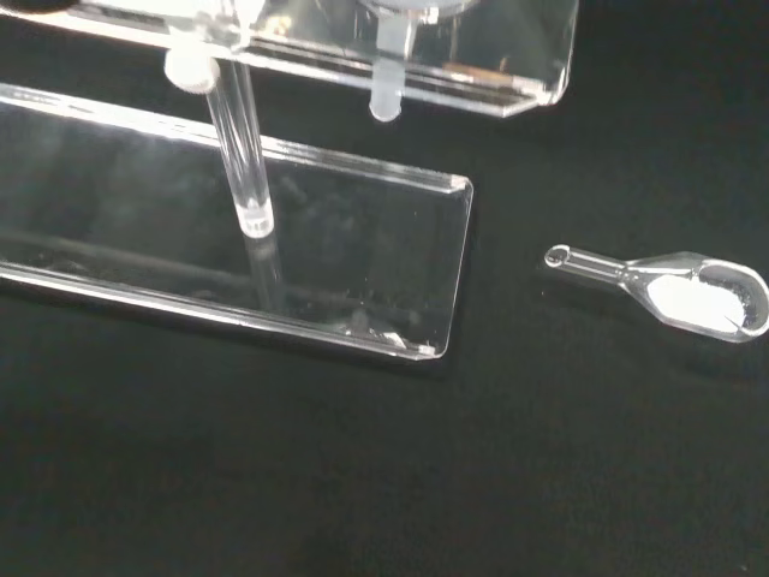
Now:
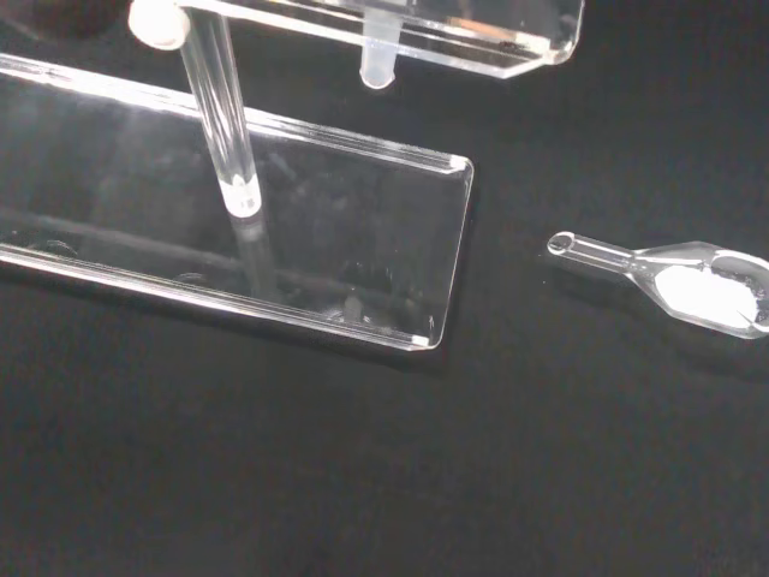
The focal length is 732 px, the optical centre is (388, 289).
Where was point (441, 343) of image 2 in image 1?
[447, 352]
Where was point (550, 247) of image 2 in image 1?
[548, 259]
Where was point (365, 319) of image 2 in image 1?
[371, 331]
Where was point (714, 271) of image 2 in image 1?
[702, 279]
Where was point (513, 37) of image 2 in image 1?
[510, 81]
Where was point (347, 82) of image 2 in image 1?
[353, 110]
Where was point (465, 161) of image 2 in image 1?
[465, 181]
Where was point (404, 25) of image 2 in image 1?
[410, 72]
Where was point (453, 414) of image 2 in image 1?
[459, 419]
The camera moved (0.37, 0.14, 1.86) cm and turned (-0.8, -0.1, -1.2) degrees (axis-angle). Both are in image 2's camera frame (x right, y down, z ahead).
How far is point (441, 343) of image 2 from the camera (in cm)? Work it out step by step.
Match in image 1: (447, 352)
Lens distortion: small
Without the rotation = (447, 352) rotated by (0.8, 0.1, 1.2) degrees = (447, 343)
Shift in x = 447 - 441 = 6 px, too small to triangulate
Depth by eye ≈ 31.8 cm
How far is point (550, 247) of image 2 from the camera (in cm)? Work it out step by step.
Match in image 1: (548, 259)
Lens distortion: small
Without the rotation = (548, 259) rotated by (0.8, 0.1, 1.2) degrees = (550, 252)
Shift in y = 252 - 247 = 5 px, too small to triangulate
Depth by eye ≈ 33.7 cm
